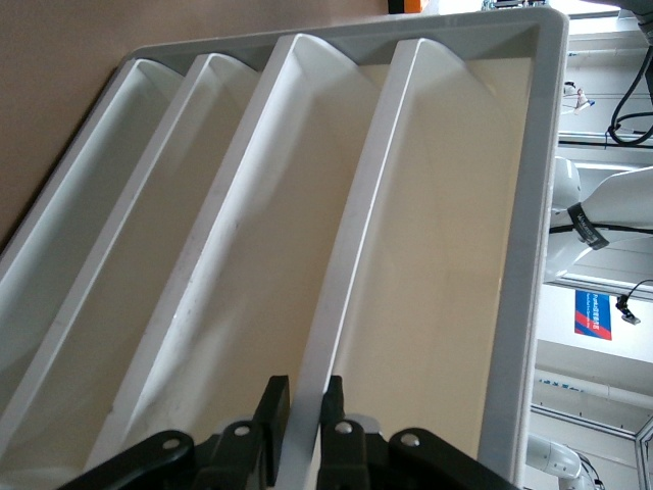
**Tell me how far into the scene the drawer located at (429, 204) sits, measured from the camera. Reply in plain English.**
Approximately 20.7 cm.

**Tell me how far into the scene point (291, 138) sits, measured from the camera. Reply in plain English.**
Approximately 22.4 cm.

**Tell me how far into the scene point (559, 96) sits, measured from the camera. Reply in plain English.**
Approximately 16.1 cm.

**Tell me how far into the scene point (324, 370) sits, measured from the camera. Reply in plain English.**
Approximately 14.4 cm.

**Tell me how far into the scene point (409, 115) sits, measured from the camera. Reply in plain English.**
Approximately 20.1 cm.

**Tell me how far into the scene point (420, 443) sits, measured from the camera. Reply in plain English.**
Approximately 10.7 cm.

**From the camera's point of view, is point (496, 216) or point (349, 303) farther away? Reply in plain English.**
Point (496, 216), I'd say.

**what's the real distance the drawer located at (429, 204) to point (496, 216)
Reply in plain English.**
Around 3.5 cm, point to point.

